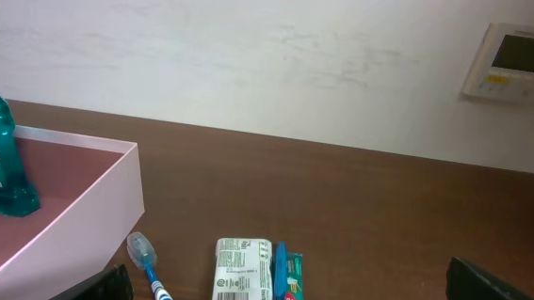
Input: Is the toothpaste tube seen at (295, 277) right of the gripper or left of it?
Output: Right, judging by the image.
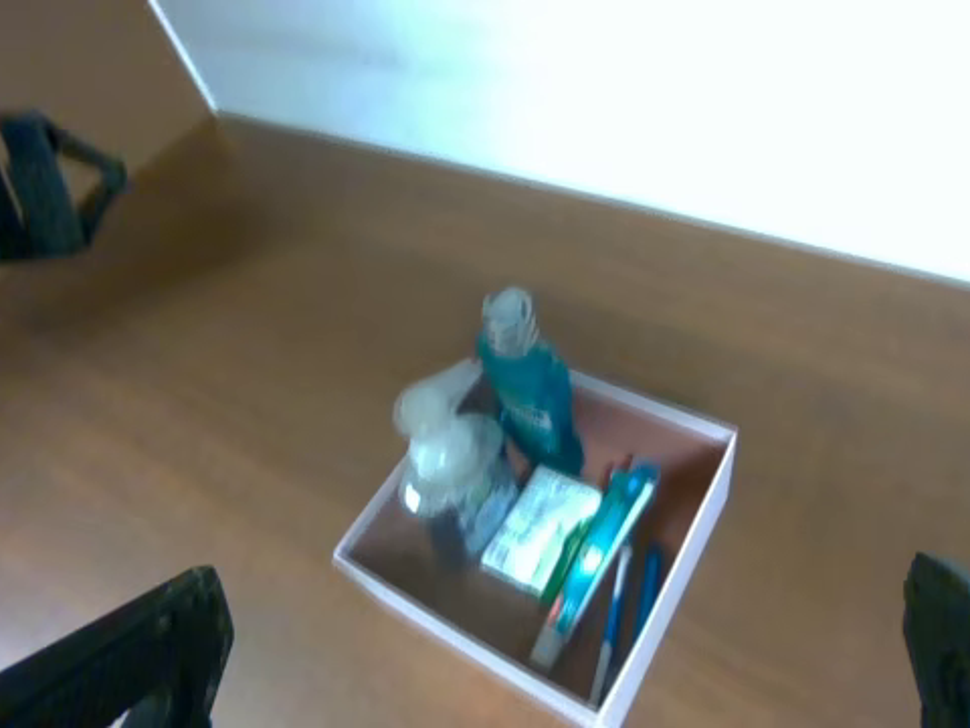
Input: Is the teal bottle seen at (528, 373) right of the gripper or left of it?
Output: Left, judging by the image.
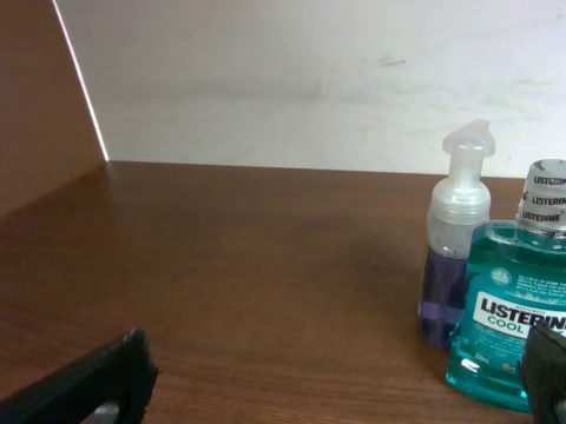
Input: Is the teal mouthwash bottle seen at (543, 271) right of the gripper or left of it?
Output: Right, judging by the image.
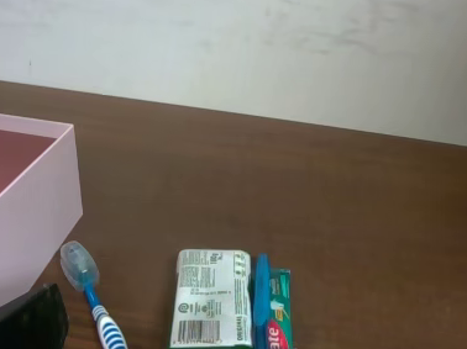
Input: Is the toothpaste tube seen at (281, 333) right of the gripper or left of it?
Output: Right, judging by the image.
